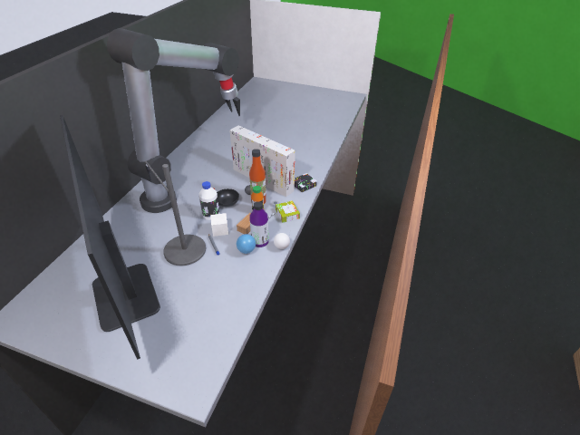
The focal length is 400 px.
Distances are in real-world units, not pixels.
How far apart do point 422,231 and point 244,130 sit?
1.487 metres

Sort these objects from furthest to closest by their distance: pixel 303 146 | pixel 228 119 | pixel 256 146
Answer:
pixel 228 119 > pixel 303 146 > pixel 256 146

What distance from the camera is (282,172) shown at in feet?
5.068

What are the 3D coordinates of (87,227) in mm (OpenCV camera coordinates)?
(-398, 20, 781)

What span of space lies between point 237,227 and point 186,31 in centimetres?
94.2

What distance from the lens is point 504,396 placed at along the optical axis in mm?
1774

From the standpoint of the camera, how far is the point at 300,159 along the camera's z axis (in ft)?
5.974

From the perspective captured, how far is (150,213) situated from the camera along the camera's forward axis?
1.525m

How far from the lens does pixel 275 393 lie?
5.813ft

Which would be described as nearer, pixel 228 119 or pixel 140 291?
pixel 140 291

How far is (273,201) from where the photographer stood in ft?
5.136

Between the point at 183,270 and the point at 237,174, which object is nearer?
the point at 183,270

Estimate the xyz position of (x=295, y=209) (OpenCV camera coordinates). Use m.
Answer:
(0.022, -0.029, 1.504)

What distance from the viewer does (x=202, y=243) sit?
1.388 meters

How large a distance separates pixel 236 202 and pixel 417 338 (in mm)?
1163

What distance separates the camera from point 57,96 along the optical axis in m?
1.203

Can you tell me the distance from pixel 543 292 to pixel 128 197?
2.208 meters
